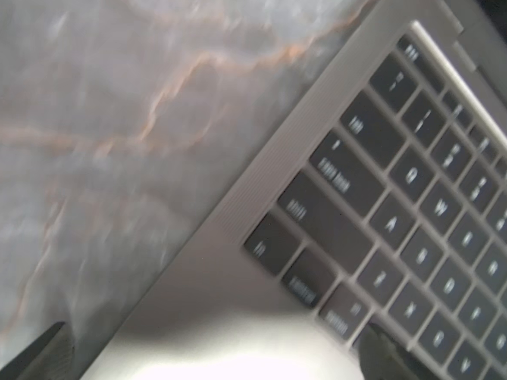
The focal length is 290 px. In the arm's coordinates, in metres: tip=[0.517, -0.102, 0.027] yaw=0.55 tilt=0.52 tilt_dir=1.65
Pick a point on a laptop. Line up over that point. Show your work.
Laptop: pixel (423, 209)
Going straight down, the gripper lands at: (206, 323)
Gap right in the image ≈ 0.089 m
Gap up in the image ≈ 0.037 m
Image right, in the arm's axes = (cos(yaw), sin(yaw)) = (cos(0.55), sin(0.55)) = (0.853, 0.523)
Image up, in the arm's axes = (-sin(yaw), cos(yaw)) = (-0.523, 0.853)
Move = gap right × image right + gap up × image up = 0.089 × (0.853, 0.523) + 0.037 × (-0.523, 0.853) = (0.057, 0.078) m
New position = tip + move = (0.517, -0.102) + (0.057, 0.078) = (0.574, -0.024) m
Distance to move = √(0.057² + 0.078²) = 0.097 m
Lined up before the move (within 0.02 m)? 0.097 ≥ 0.02, so no
